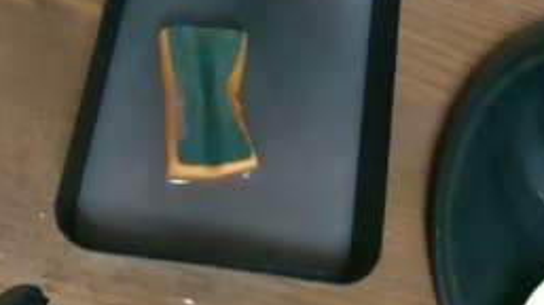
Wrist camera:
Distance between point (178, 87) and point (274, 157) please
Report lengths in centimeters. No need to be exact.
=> about 8 centimeters
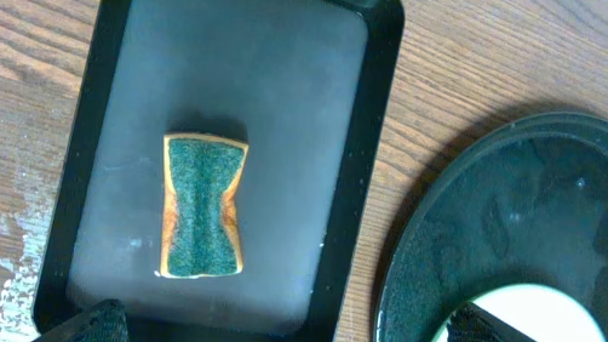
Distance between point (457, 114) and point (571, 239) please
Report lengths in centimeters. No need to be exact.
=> about 17 centimeters
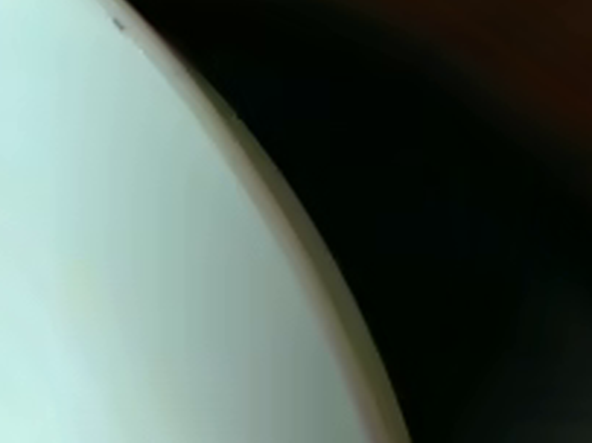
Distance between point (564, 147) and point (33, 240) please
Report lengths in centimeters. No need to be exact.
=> about 9 centimeters
